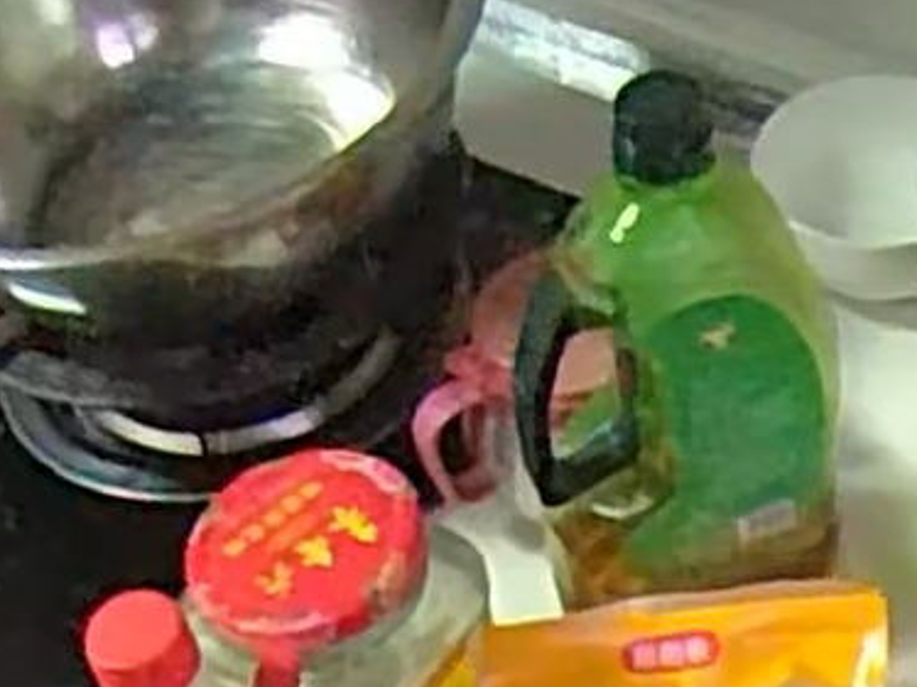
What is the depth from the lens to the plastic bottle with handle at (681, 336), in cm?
67.0
